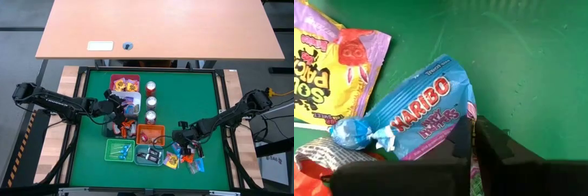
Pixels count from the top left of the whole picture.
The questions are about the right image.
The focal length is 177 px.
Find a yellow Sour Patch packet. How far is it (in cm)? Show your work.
Pixel: (321, 76)
Edges: (302, 120), (338, 23)
Span in the image = √((338 − 302)² + (120 − 23)²) = 103 px
Actual span ≈ 7.3 cm
Depth = focal length × actual span / span in the image = 177 × 7.3 / 103 = 12.5 cm
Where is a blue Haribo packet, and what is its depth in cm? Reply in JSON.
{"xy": [419, 117], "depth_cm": 10.7}
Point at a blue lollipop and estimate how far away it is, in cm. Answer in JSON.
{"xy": [349, 133], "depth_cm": 10.7}
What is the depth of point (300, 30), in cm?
11.9
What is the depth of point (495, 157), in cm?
6.6
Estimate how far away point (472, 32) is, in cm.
11.7
